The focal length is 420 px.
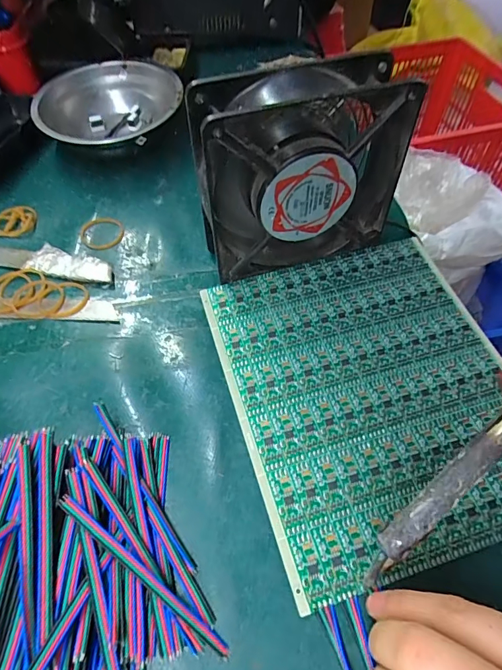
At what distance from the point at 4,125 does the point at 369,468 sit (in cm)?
42.7

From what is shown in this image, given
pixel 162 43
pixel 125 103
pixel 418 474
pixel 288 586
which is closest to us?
pixel 288 586

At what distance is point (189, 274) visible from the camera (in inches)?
11.89

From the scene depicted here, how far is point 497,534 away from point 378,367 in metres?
0.10

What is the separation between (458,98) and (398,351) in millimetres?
1507

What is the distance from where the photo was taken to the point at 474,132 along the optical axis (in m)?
0.99

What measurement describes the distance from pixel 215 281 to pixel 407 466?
0.17 m

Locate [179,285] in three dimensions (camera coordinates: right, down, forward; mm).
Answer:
(-50, -35, 296)

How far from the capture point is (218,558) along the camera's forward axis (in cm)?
20.1

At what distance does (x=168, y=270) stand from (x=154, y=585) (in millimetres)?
198

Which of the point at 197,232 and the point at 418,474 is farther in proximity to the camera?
the point at 197,232

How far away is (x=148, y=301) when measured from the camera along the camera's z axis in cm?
28.9

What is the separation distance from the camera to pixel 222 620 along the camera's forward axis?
7.38 inches

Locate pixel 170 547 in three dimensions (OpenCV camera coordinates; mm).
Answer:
(-38, 101, 200)

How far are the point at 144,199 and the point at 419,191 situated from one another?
24.69 inches

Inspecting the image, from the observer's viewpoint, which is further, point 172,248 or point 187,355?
point 172,248

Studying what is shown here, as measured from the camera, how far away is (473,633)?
0.475 feet

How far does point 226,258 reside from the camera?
0.28 meters

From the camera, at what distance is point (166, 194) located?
348 millimetres

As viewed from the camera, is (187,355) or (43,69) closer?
(187,355)

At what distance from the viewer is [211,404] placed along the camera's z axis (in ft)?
0.81

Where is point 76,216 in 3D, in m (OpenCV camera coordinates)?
(-0.140, -0.095, 0.339)

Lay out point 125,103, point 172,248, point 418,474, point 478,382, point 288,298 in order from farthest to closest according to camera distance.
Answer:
point 125,103 > point 172,248 > point 288,298 > point 478,382 > point 418,474
